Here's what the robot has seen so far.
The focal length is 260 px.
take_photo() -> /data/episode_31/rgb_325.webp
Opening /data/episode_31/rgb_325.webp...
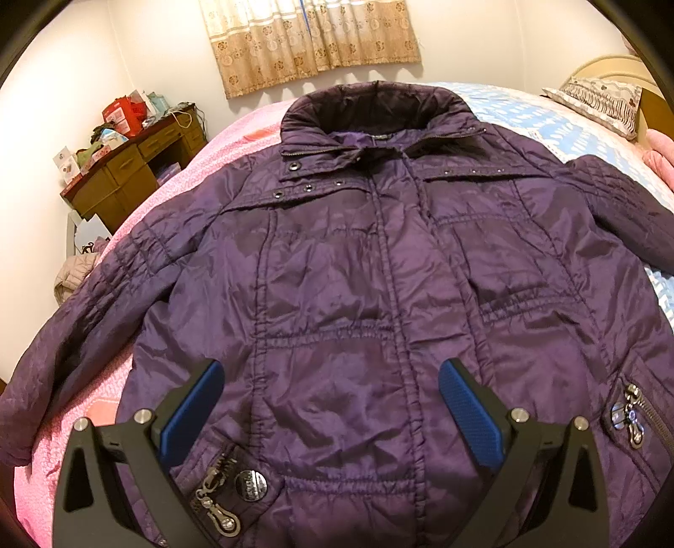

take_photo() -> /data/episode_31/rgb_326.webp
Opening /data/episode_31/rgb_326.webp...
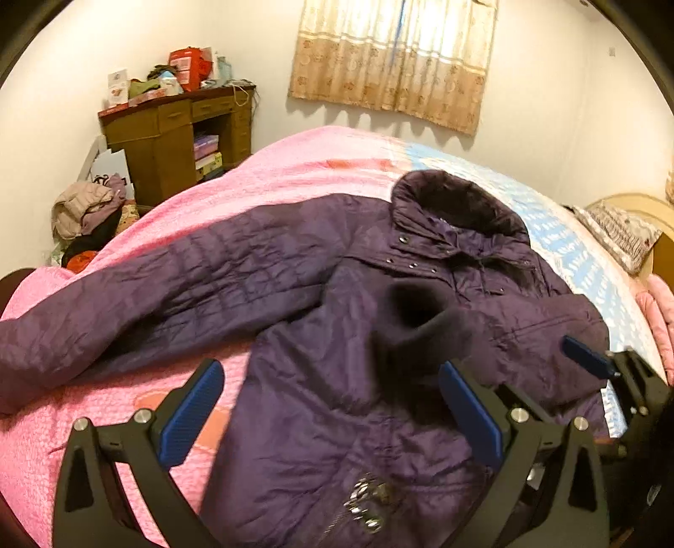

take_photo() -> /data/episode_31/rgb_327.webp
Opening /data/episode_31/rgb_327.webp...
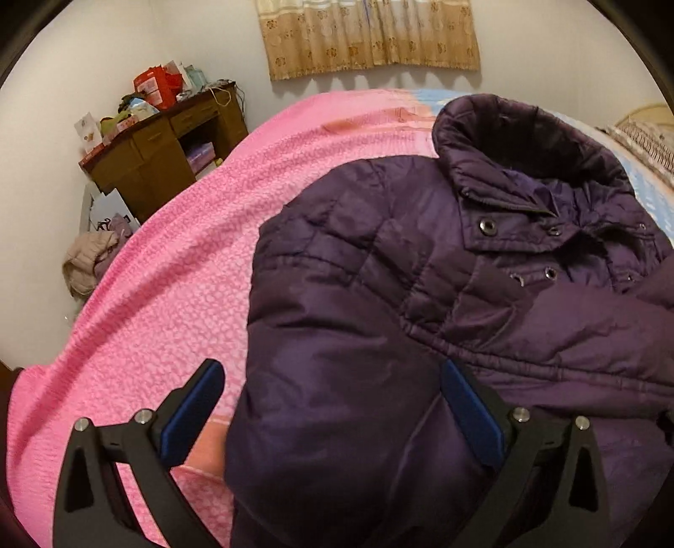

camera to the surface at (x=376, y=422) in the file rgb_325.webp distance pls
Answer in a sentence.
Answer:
Relative to the camera, the surface at (x=376, y=422) in the file rgb_325.webp sits at a depth of 3.4 inches.
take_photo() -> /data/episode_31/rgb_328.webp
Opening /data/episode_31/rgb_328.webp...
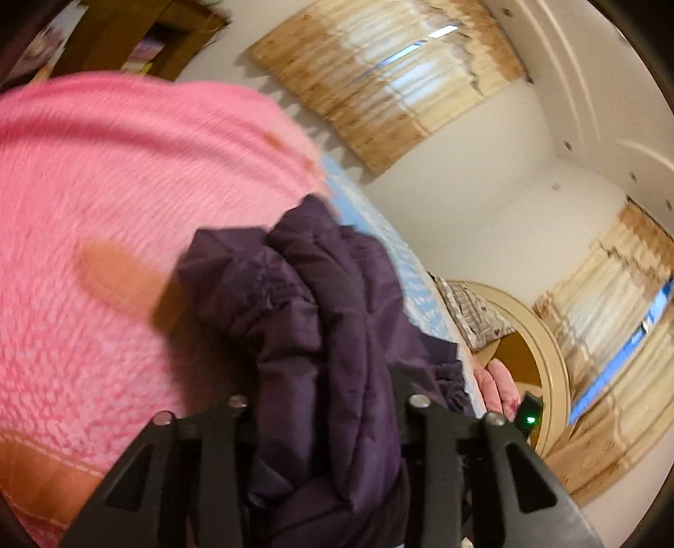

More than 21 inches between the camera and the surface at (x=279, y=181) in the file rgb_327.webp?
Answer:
no
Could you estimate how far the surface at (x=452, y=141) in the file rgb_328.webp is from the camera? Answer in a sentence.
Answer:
The distance from the camera to the surface at (x=452, y=141) in the file rgb_328.webp is 63.5 inches.
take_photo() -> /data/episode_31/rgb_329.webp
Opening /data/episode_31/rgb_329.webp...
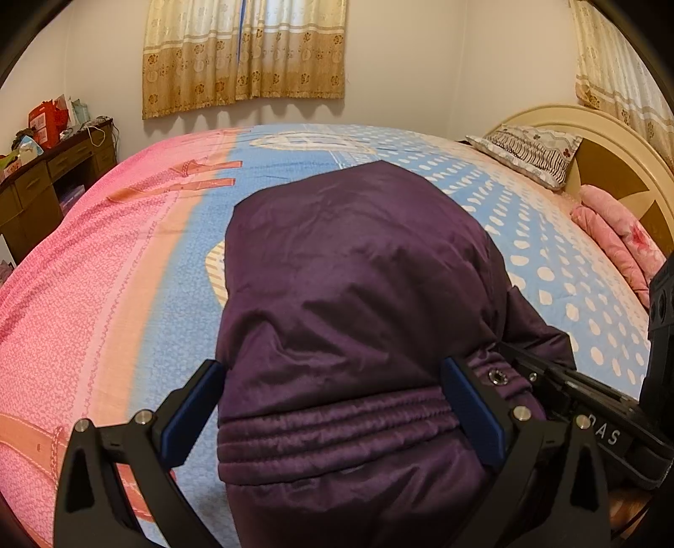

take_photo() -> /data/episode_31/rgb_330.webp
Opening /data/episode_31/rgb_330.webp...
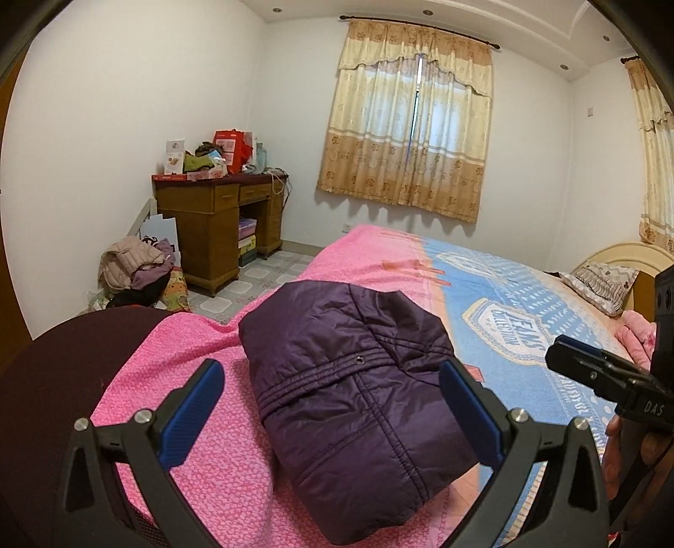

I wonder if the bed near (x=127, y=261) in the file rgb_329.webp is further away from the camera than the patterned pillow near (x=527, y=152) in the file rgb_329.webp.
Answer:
no
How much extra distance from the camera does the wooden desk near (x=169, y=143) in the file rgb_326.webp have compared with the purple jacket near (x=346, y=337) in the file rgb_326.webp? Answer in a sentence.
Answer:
Depth-wise, the wooden desk near (x=169, y=143) in the file rgb_326.webp exceeds the purple jacket near (x=346, y=337) in the file rgb_326.webp by 30.0 inches.
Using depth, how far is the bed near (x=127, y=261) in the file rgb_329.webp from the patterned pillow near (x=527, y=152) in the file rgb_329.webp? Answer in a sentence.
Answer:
The direct distance between the bed near (x=127, y=261) in the file rgb_329.webp and the patterned pillow near (x=527, y=152) in the file rgb_329.webp works out to 54.8 inches.
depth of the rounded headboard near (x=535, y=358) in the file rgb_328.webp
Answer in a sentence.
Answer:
The estimated depth of the rounded headboard near (x=535, y=358) in the file rgb_328.webp from the camera is 42.6 inches.
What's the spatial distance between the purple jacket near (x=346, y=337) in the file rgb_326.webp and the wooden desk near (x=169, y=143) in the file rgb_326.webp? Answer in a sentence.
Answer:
The distance separating the purple jacket near (x=346, y=337) in the file rgb_326.webp and the wooden desk near (x=169, y=143) in the file rgb_326.webp is roughly 52.3 inches.
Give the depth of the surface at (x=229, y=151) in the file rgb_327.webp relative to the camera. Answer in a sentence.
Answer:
The camera sees the surface at (x=229, y=151) in the file rgb_327.webp at a depth of 56.6 inches.
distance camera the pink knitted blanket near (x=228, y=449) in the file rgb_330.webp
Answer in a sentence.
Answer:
The distance between the lens and the pink knitted blanket near (x=228, y=449) in the file rgb_330.webp is 8.6 inches.
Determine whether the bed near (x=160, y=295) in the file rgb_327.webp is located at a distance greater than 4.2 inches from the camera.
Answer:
yes
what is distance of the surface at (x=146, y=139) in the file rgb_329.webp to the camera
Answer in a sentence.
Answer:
Along the camera's viewing axis, the surface at (x=146, y=139) in the file rgb_329.webp is 49.6 inches out.
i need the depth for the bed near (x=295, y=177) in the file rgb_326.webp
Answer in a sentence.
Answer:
Seen from the camera, the bed near (x=295, y=177) in the file rgb_326.webp lies at a depth of 15.7 inches.
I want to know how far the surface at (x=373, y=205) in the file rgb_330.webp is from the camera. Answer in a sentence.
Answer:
Relative to the camera, the surface at (x=373, y=205) in the file rgb_330.webp sits at a depth of 80.1 inches.
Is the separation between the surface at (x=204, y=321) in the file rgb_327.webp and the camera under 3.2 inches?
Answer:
no
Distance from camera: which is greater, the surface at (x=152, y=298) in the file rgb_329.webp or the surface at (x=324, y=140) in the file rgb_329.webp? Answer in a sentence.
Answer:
Of the surface at (x=152, y=298) in the file rgb_329.webp and the surface at (x=324, y=140) in the file rgb_329.webp, the one with the larger depth is the surface at (x=324, y=140) in the file rgb_329.webp.
